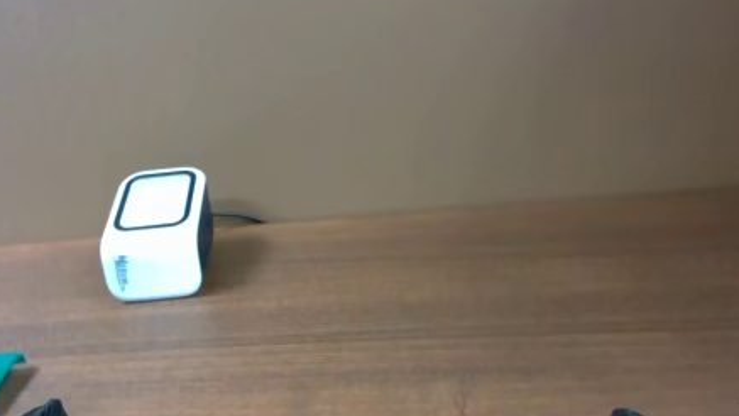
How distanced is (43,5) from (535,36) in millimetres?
493

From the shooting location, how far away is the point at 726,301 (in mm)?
441

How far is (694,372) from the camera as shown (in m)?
0.369

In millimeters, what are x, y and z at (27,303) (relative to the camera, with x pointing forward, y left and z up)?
(500, 327, -91)

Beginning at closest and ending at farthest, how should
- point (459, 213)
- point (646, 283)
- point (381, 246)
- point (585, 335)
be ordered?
point (585, 335) < point (646, 283) < point (381, 246) < point (459, 213)

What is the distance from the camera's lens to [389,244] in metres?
0.569

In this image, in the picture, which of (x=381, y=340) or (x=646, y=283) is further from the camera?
(x=646, y=283)

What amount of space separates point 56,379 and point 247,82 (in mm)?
335

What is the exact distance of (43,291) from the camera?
522 mm

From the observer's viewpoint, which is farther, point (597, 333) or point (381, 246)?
point (381, 246)

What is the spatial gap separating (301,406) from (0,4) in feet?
1.625

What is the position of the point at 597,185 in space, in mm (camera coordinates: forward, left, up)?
(641, -259, 25)

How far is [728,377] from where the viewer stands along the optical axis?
363 mm

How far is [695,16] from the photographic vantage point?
1.875 feet

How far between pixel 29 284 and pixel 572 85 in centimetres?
59.9

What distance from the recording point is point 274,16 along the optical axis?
1.800 feet

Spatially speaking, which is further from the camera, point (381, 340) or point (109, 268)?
point (109, 268)

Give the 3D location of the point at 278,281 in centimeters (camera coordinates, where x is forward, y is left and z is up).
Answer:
(51.2, 8.7, -7.0)

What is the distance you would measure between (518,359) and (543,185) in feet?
0.967

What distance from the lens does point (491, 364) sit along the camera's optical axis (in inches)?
15.28

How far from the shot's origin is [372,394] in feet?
1.196

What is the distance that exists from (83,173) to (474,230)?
0.439 m

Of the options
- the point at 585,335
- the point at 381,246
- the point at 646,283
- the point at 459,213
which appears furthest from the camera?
the point at 459,213
